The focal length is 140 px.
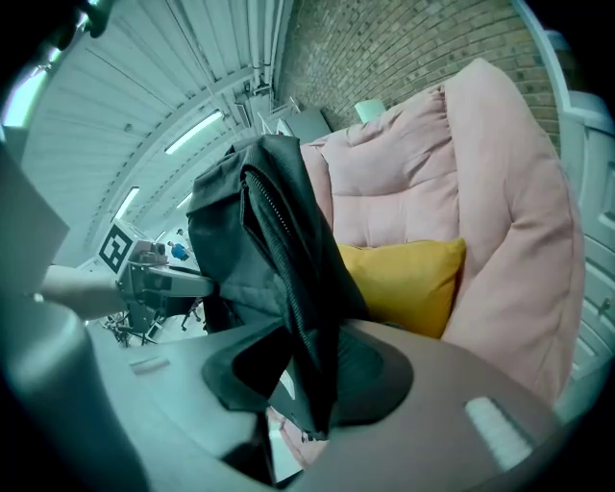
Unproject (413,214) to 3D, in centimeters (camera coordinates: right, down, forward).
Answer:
(23.7, -7.2, 27.6)

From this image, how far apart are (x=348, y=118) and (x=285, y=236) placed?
1.953m

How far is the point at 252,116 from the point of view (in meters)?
2.611

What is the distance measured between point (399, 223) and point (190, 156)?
4.738 meters

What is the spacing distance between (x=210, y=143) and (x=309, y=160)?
4.302 metres

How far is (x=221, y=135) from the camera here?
2.890 m

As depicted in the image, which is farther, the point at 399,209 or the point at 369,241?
the point at 369,241

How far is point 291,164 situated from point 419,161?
300 millimetres

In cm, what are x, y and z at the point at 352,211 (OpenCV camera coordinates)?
(13.2, -10.3, 40.7)

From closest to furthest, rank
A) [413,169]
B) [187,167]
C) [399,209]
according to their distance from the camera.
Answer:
[413,169] → [399,209] → [187,167]

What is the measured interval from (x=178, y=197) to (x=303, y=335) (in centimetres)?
518.1

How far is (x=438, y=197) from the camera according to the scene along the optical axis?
0.216 meters

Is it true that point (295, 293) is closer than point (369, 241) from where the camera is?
Yes

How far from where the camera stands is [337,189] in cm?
42.9

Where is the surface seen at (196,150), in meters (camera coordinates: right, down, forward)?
(-2.833, -2.477, 2.759)

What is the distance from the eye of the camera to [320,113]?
150.9 centimetres

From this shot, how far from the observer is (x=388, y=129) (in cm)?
24.4

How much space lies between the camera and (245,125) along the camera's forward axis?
2831 millimetres

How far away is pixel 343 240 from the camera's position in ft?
1.393

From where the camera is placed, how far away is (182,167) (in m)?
2.925

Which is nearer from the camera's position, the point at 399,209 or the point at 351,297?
the point at 351,297

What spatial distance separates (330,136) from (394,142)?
234 millimetres

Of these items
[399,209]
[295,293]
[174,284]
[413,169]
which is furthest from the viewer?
[399,209]
